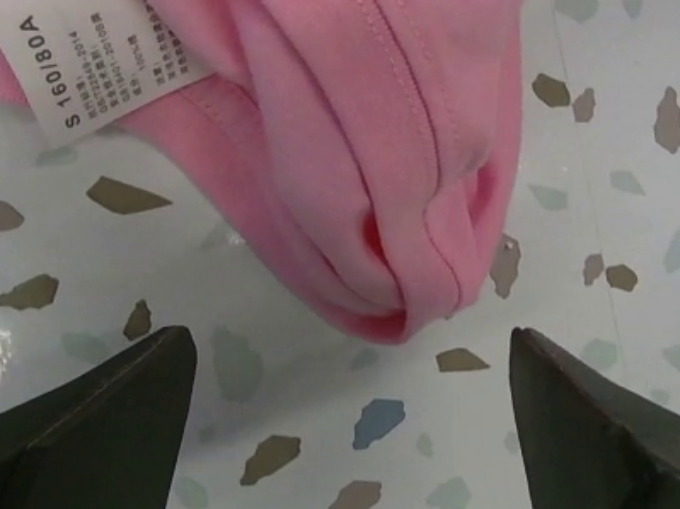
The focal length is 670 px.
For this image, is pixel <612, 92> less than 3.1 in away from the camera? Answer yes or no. No
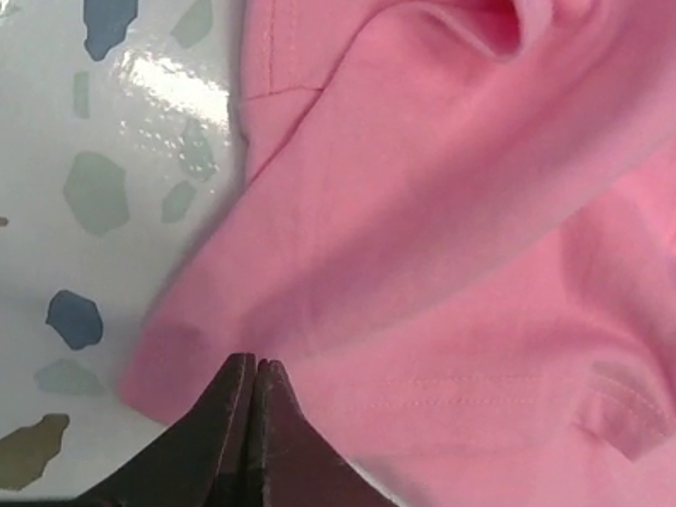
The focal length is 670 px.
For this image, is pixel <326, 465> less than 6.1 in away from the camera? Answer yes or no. Yes
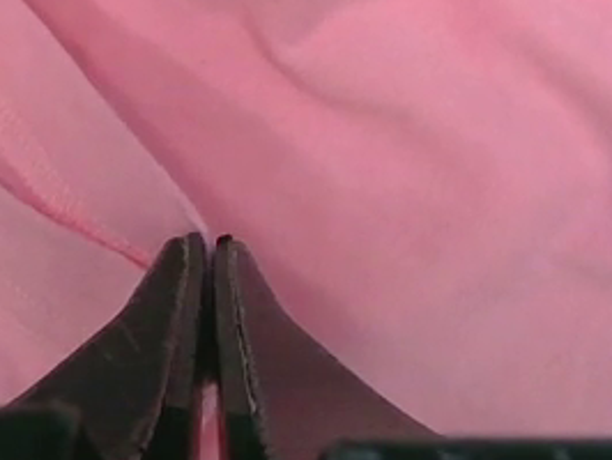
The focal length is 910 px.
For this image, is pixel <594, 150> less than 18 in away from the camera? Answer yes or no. Yes
